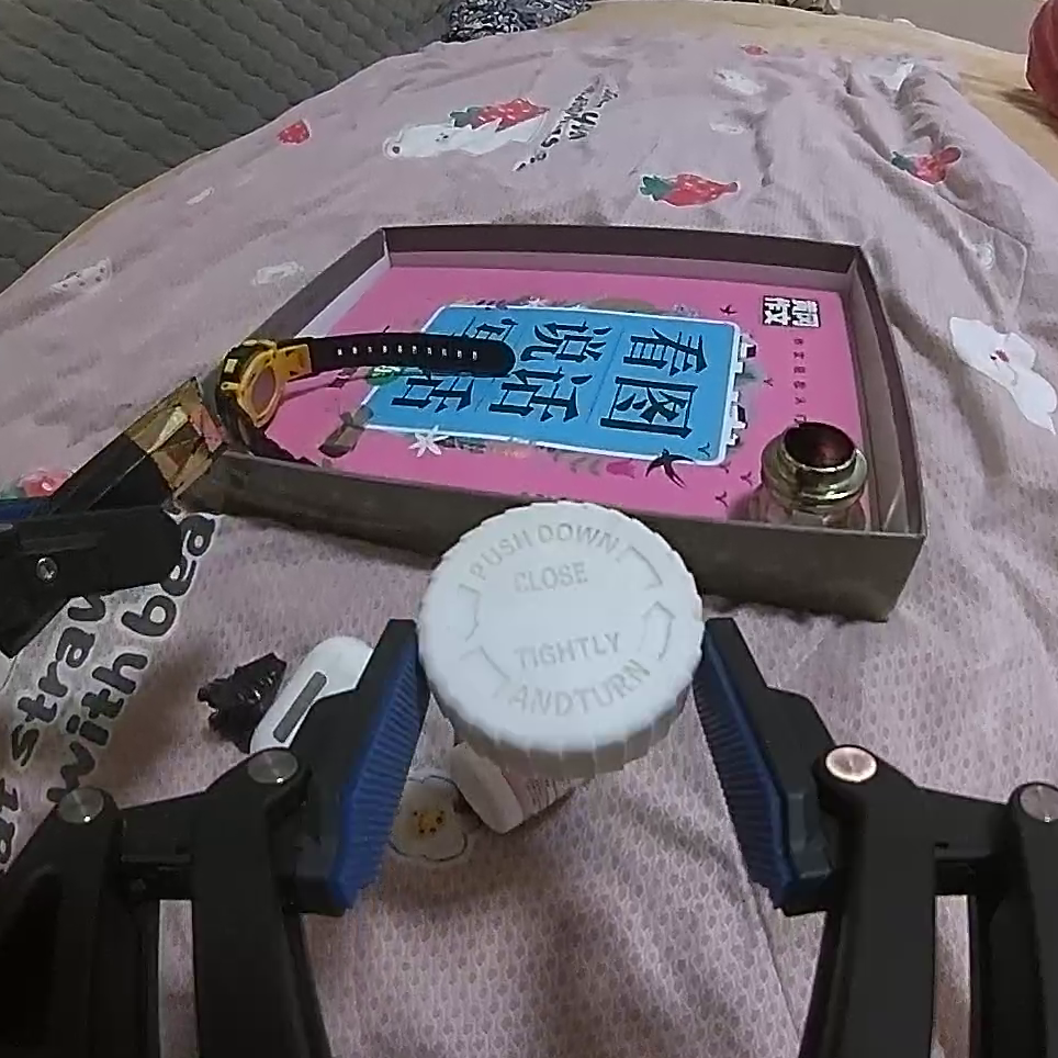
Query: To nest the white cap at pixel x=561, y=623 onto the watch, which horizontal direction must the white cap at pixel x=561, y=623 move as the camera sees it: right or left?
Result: Left.
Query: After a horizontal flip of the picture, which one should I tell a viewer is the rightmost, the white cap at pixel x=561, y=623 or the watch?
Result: The watch.
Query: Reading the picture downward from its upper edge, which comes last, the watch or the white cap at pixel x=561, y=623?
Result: The white cap.
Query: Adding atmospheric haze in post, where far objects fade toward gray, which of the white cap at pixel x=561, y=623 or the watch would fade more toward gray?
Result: The watch.
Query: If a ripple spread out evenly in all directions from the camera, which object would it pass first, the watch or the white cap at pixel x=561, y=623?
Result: The white cap.
